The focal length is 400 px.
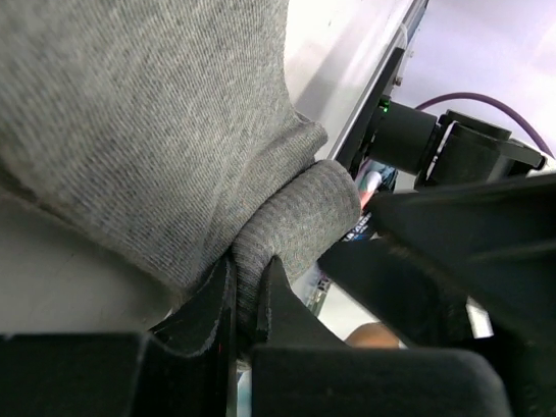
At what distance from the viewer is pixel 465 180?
0.36m

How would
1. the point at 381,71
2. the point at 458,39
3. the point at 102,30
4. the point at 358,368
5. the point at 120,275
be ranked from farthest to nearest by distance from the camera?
the point at 458,39, the point at 381,71, the point at 120,275, the point at 102,30, the point at 358,368

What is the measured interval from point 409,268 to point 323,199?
0.07 meters

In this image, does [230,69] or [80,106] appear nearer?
[80,106]

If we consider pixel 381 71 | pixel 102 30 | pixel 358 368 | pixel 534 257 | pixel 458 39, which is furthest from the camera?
pixel 458 39

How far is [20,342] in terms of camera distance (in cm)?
3.3

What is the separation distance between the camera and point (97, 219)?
7.6 cm

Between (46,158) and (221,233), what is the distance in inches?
2.87

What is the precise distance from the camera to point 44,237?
0.223 ft

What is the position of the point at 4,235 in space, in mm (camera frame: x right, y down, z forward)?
(-42, 4, 60)

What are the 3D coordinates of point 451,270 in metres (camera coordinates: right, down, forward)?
(0.055, 0.020, 0.128)

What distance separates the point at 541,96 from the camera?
1.998 ft

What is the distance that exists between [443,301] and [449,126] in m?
0.24

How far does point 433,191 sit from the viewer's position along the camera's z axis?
5.40 inches

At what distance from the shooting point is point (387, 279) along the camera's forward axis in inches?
7.48

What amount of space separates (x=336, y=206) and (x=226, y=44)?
80 millimetres

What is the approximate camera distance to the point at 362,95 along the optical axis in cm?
36.0

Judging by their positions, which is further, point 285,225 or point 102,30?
point 285,225

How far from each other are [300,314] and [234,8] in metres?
0.07

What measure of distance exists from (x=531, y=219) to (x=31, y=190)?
0.15 m

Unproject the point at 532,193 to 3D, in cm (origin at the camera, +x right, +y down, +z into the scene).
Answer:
(8.7, -0.5, 13.8)

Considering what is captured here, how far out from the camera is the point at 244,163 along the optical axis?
128 mm

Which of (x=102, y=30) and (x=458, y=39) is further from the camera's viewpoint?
(x=458, y=39)
